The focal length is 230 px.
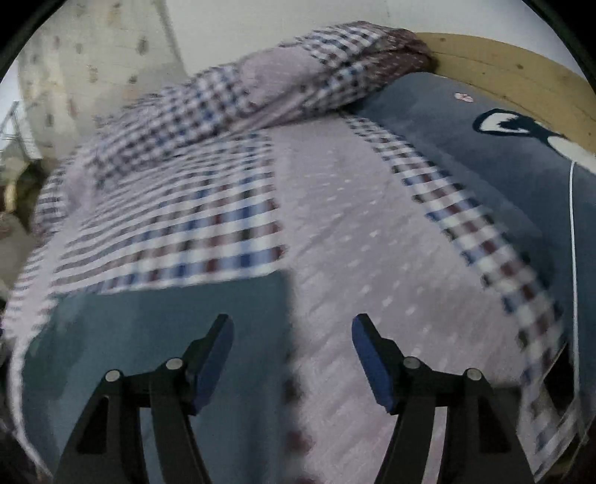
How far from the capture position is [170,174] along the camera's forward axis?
1.749 ft

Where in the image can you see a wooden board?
(522, 82)

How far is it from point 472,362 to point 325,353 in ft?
0.534

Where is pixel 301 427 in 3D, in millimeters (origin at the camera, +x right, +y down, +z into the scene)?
(7, 152, 164)

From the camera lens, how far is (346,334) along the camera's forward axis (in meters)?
0.221

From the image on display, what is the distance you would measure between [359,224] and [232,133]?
536mm

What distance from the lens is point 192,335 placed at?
23.7 centimetres

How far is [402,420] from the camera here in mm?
47

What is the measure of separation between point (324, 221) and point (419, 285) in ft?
0.537

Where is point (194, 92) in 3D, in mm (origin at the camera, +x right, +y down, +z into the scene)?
(-314, -521, 534)

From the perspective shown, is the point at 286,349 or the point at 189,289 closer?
the point at 286,349

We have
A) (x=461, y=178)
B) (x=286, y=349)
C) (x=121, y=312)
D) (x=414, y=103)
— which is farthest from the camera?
(x=414, y=103)

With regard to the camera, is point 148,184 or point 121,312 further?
point 148,184

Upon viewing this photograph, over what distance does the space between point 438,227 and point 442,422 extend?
0.266 meters

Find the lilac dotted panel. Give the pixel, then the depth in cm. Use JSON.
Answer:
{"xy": [372, 242], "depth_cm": 29.7}

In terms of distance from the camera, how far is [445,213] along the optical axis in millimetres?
312

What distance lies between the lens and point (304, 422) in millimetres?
167

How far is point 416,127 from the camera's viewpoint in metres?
0.447

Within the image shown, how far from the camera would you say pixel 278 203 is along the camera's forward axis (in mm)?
374
